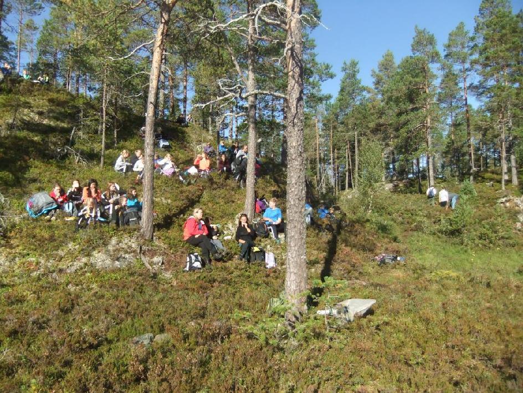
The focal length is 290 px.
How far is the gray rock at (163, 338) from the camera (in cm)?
550.4
